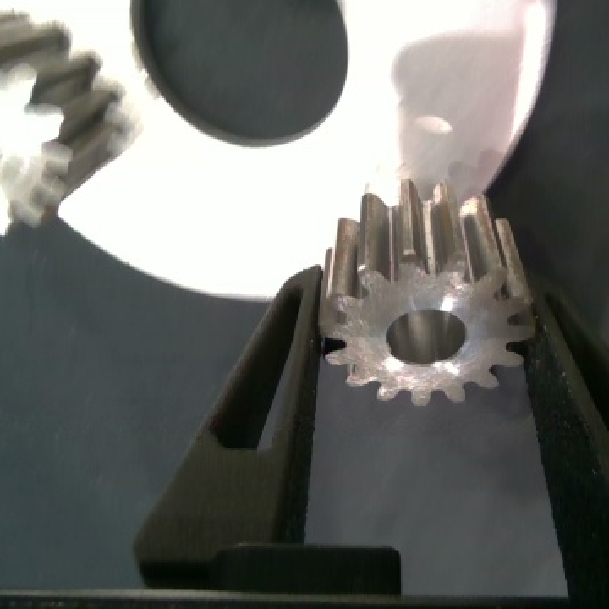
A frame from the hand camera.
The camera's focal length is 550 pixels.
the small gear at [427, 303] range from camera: 4 inches
